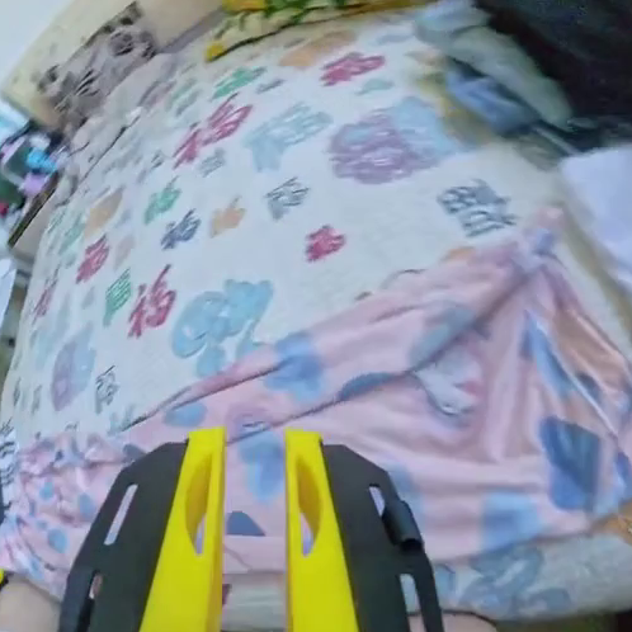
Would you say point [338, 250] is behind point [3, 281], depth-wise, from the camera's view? No
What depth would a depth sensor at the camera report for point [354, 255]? 343mm
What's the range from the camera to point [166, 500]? 74mm
